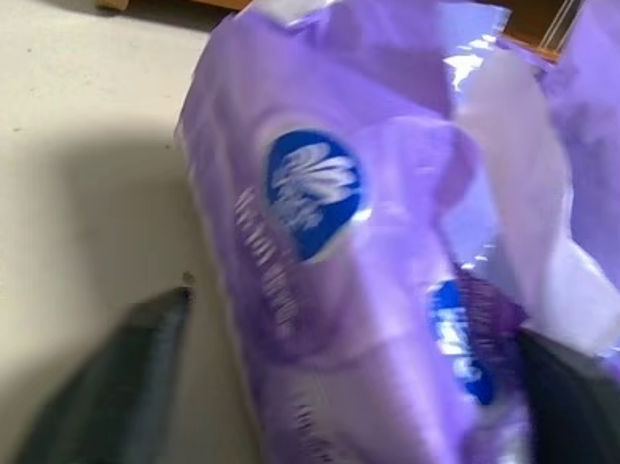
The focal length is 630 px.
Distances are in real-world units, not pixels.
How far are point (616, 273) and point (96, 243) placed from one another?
0.110 meters

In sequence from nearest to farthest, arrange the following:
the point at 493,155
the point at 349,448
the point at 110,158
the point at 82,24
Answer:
the point at 349,448 → the point at 493,155 → the point at 110,158 → the point at 82,24

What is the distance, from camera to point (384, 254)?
9.6 centimetres

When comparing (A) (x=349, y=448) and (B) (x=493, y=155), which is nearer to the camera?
(A) (x=349, y=448)

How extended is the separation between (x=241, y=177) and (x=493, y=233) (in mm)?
45

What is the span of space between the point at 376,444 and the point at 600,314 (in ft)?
0.166

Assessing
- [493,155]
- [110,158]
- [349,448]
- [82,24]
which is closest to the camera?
[349,448]

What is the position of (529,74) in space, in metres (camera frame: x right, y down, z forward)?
(0.043, -0.030, 0.123)

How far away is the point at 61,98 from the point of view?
0.183m

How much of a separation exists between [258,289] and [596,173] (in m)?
0.071

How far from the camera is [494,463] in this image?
8.8cm

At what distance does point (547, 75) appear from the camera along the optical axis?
133 millimetres

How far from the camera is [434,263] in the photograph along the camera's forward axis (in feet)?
0.326

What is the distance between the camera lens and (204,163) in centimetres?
12.9

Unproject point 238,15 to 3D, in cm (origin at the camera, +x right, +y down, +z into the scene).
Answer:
(-1.5, -4.5, 13.4)

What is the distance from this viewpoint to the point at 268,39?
125 millimetres

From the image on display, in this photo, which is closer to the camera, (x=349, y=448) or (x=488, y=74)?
(x=349, y=448)

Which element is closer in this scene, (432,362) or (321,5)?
(432,362)

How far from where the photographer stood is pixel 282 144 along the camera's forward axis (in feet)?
0.349

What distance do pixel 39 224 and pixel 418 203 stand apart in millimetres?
88

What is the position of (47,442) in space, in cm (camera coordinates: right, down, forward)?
(-3.1, 2.5, 7.2)

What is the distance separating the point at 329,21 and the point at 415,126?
0.034m

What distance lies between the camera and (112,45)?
0.217m
